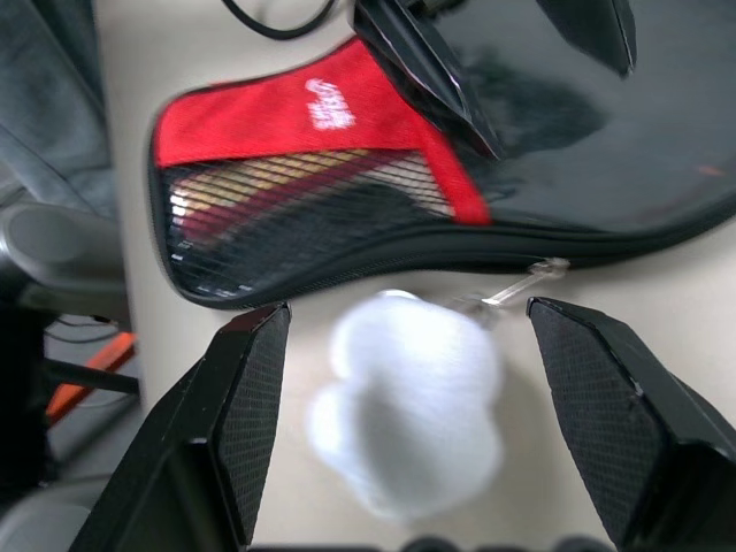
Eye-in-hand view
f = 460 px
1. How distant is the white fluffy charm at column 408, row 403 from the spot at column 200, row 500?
approx. 0.074 meters
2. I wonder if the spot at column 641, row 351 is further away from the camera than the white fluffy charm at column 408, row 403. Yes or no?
no
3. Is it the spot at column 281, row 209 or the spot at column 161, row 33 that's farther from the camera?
the spot at column 161, row 33
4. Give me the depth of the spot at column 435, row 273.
approx. 0.173 meters
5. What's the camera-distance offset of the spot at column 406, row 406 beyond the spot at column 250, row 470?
approx. 0.055 meters
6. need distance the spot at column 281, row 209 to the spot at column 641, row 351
approx. 0.140 meters
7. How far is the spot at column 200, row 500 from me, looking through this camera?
approx. 0.062 meters
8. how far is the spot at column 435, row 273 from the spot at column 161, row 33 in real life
approx. 0.241 meters
